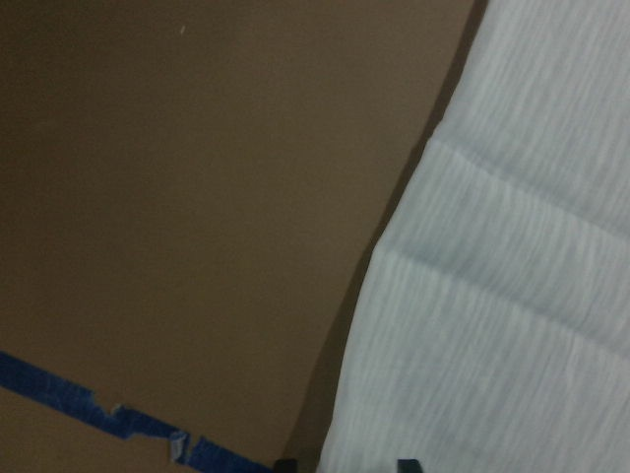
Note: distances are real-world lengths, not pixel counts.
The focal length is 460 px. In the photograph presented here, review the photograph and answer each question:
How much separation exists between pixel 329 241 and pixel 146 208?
0.209 ft

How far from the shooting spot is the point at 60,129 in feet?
0.502

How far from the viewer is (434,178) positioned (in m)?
0.169

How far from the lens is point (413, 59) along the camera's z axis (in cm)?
17.1

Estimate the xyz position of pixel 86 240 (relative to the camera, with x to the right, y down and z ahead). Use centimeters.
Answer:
(-7.6, 0.1, 15.2)

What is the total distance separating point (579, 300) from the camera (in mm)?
173

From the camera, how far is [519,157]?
0.174 m

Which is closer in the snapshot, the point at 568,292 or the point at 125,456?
the point at 125,456

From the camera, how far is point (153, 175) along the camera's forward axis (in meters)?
0.156

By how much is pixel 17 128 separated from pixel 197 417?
0.113 meters

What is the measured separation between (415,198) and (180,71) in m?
0.095

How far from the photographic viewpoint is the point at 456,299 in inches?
6.59

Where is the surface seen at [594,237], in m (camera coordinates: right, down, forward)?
(0.107, 0.000, 0.176)

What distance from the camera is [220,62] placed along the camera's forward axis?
0.530 ft

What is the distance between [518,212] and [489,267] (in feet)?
0.078

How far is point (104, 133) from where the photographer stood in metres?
0.155

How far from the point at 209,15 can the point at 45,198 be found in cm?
8.4

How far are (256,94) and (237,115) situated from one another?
10 mm

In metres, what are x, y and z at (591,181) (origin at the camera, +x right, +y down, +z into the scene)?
(0.107, -0.022, 0.177)

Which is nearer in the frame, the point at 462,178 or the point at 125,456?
the point at 125,456
